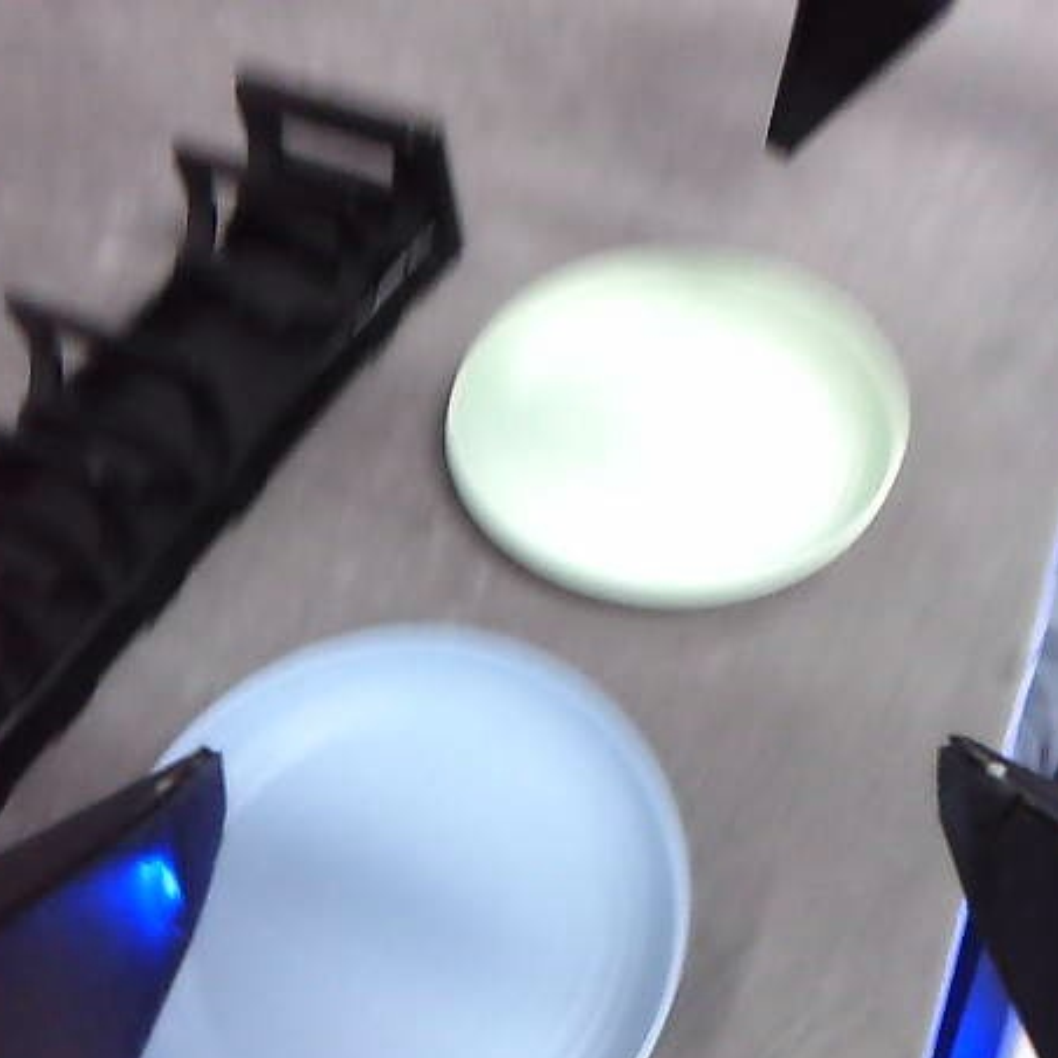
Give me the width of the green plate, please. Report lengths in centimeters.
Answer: 20.5 cm.
